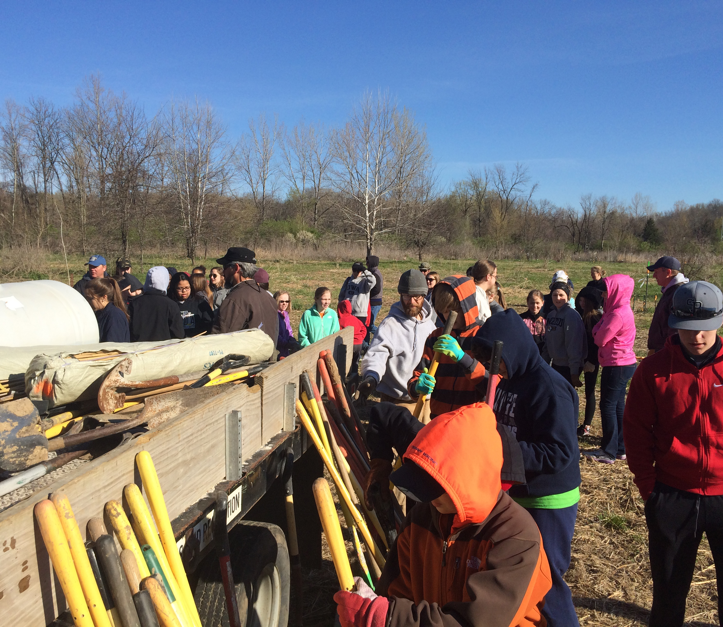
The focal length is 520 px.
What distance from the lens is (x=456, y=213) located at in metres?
52.4

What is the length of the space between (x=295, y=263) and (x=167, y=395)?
26056mm

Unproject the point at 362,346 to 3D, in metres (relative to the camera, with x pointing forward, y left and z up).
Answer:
(7.82, -0.01, -0.49)

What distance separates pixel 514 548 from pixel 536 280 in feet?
78.0

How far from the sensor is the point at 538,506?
2.39 meters

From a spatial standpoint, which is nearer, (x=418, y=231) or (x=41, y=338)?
(x=41, y=338)

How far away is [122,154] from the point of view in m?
28.0

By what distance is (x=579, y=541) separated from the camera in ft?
14.1

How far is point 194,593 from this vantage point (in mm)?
2145

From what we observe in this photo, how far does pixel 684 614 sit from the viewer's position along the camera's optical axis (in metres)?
3.12

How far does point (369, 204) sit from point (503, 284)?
57.4 feet

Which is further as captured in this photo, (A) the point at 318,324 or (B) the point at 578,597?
(A) the point at 318,324

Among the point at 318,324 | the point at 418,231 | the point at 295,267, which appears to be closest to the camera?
the point at 318,324

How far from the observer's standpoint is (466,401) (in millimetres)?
3225

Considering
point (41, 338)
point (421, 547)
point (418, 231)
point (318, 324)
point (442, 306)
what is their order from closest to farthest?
point (421, 547) → point (41, 338) → point (442, 306) → point (318, 324) → point (418, 231)

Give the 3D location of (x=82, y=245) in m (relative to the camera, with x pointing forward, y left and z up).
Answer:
(26.38, 14.08, 3.43)

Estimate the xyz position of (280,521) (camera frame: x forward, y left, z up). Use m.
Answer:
(3.18, 0.50, -1.27)

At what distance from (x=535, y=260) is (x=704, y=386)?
3695cm

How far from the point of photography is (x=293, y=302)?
16797mm

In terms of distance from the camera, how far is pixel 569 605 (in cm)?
211

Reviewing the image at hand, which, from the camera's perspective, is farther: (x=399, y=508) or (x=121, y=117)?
(x=121, y=117)

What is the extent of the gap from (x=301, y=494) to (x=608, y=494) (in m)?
3.15

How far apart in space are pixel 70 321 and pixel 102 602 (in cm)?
223
